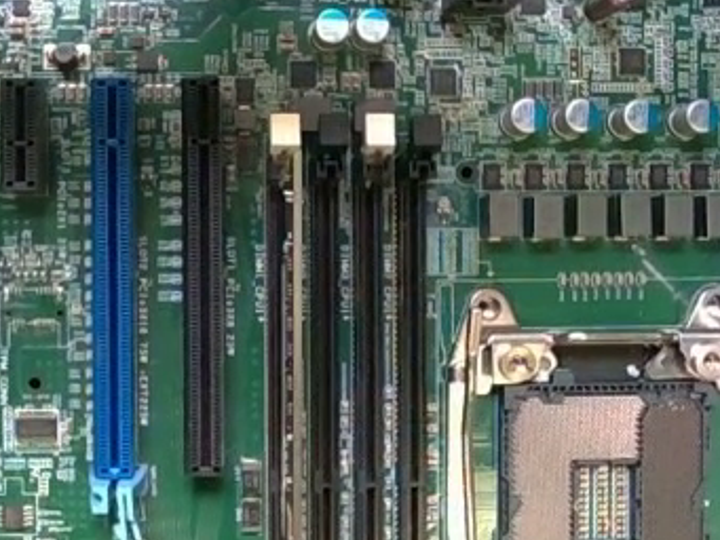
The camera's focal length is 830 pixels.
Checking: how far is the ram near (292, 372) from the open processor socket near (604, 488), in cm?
About 8.1 centimeters
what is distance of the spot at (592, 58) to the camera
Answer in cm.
About 21.1 centimeters
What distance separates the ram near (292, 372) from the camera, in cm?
About 19.3 centimeters
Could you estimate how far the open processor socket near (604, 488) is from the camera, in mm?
About 209 millimeters
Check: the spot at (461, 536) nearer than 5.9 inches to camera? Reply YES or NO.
NO
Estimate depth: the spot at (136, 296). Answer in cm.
About 19.0 centimeters
